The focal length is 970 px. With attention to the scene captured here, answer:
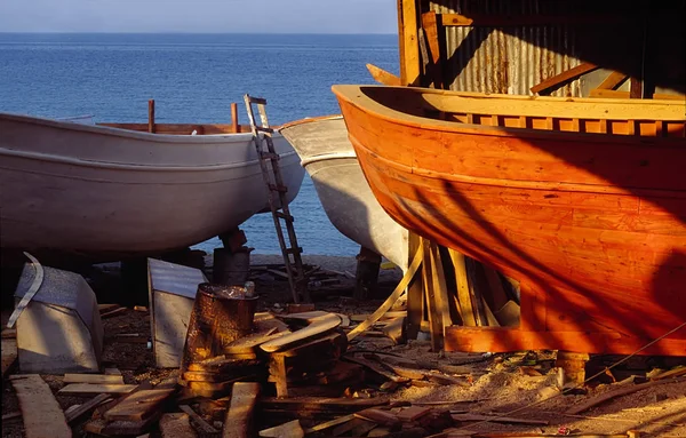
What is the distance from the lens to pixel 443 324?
8.84 meters

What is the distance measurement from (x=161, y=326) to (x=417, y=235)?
2400 millimetres

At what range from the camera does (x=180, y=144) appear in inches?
471

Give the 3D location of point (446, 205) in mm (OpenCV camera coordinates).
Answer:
(789, -105, 7391)

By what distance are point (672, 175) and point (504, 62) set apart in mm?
3469

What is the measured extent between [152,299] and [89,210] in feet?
9.20

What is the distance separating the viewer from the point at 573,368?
742 cm

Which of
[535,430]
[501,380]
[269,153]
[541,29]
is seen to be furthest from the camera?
[269,153]

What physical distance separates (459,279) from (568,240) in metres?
2.09

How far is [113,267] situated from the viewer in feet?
46.7

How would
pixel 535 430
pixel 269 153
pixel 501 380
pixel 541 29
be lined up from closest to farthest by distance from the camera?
pixel 535 430 → pixel 501 380 → pixel 541 29 → pixel 269 153

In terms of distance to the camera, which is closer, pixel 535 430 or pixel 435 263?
pixel 535 430

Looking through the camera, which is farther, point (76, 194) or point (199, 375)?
point (76, 194)

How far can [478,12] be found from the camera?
9398mm

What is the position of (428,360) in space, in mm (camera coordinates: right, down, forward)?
(752, 1251, 8547)

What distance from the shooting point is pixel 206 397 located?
700 cm

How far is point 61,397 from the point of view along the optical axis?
7.32 meters

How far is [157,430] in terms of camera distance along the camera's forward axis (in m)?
6.64

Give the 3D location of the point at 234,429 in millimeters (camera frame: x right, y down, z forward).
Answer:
(-698, 1358, 6254)

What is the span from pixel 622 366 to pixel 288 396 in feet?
9.44

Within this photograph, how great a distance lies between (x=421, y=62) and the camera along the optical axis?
9.35m

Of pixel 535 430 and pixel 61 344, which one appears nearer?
pixel 535 430

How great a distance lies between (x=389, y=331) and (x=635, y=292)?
294 cm
